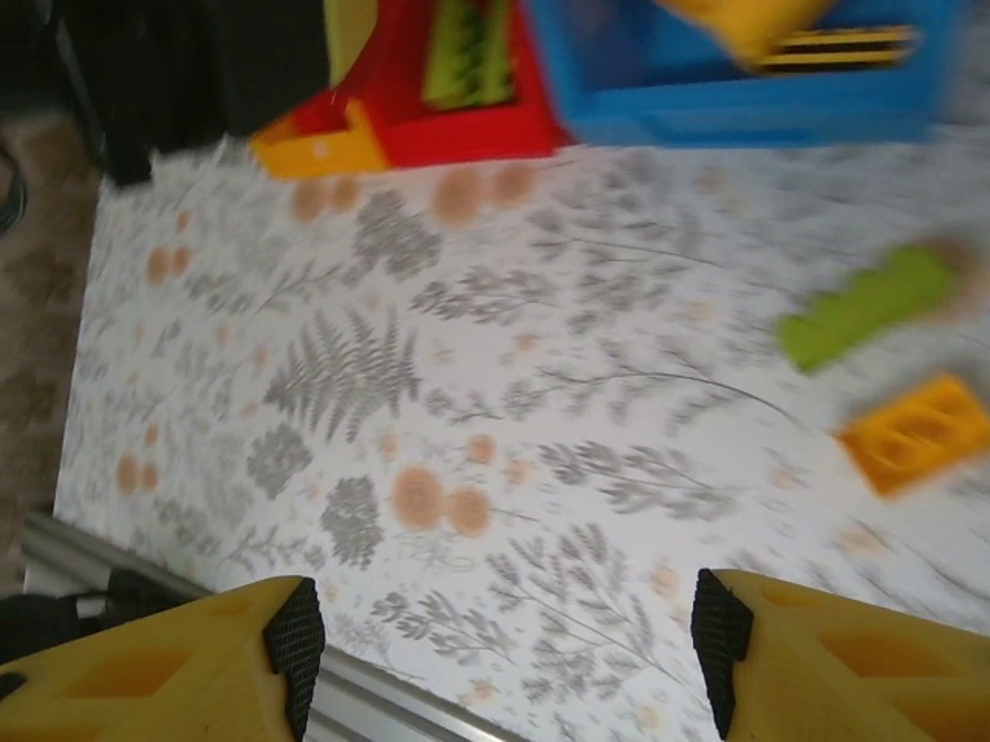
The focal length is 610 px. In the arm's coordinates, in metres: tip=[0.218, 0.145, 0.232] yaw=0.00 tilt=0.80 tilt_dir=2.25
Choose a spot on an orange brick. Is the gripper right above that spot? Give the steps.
Orange brick: at (916, 435)
Where the gripper would land: (761, 506)
Error right in the image ≈ 0.062 m
Error up in the image ≈ 0.029 m
Image right, in the arm's axes = (cos(yaw), sin(yaw)) = (cos(0.00), sin(0.00)) = (1.000, 0.000)
Image up, in the arm's axes = (-sin(yaw), cos(yaw)) = (0.000, 1.000)
Move = error right × image right + error up × image up = 0.062 × (1.000, 0.000) + 0.029 × (0.000, 1.000) = (0.062, 0.029) m
Goal = tip + move = (0.218, 0.145) + (0.062, 0.029) = (0.280, 0.174) m
Distance to move = √(0.062² + 0.029²) = 0.068 m
Lined up (within 0.02 m)? 0.068 ≥ 0.02, so no
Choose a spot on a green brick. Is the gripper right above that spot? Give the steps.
Green brick: at (867, 306)
Where the gripper would land: (761, 506)
Error right in the image ≈ 0.051 m
Error up in the image ≈ 0.080 m
Image right, in the arm's axes = (cos(yaw), sin(yaw)) = (cos(0.00), sin(0.00)) = (1.000, 0.000)
Image up, in the arm's axes = (-sin(yaw), cos(yaw)) = (0.000, 1.000)
Move = error right × image right + error up × image up = 0.051 × (1.000, 0.000) + 0.080 × (0.000, 1.000) = (0.051, 0.080) m
Goal = tip + move = (0.218, 0.145) + (0.051, 0.080) = (0.269, 0.225) m
Distance to move = √(0.051² + 0.080²) = 0.095 m
Lined up (within 0.02 m)? 0.095 ≥ 0.02, so no
